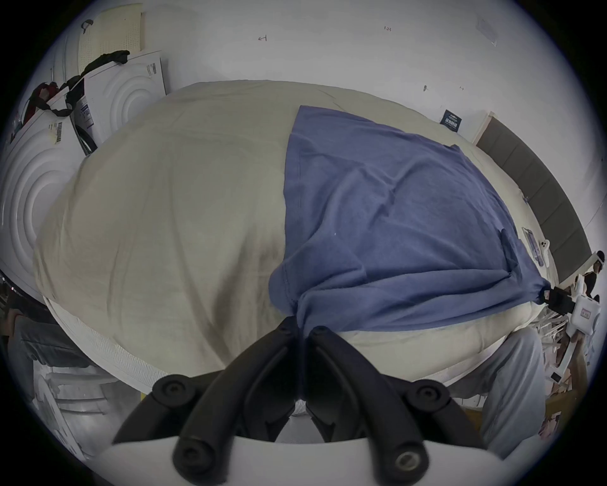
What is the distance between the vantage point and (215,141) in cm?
24.7

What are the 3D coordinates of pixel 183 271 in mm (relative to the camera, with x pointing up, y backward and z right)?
(-26, -143, -113)

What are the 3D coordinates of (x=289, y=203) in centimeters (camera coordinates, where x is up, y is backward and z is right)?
(4.4, -19.2, -1.6)

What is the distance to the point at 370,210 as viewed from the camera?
198 millimetres

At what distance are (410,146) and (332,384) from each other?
16.85 inches

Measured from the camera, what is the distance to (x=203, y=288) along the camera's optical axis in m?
0.139

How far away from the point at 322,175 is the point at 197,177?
165mm

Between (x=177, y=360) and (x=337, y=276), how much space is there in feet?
0.528

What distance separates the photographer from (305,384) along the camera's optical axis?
3.21 inches

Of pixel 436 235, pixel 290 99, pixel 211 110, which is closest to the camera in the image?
pixel 436 235

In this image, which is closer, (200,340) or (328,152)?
(200,340)

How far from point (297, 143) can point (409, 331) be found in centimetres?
29.3

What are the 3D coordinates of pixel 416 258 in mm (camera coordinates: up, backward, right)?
(-16, -177, 127)

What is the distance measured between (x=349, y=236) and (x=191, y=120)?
435 millimetres

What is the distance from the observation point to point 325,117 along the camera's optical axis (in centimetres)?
32.2

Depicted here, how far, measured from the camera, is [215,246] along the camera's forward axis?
15.8 centimetres

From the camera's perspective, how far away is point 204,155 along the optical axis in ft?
0.743

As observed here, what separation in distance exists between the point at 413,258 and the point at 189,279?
22.9cm

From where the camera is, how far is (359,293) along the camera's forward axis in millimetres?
142

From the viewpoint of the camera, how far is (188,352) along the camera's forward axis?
11.2cm

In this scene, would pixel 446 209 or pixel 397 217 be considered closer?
pixel 397 217

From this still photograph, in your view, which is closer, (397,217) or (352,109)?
(397,217)

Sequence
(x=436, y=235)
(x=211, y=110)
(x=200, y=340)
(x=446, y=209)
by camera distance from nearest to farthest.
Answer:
(x=200, y=340)
(x=436, y=235)
(x=446, y=209)
(x=211, y=110)
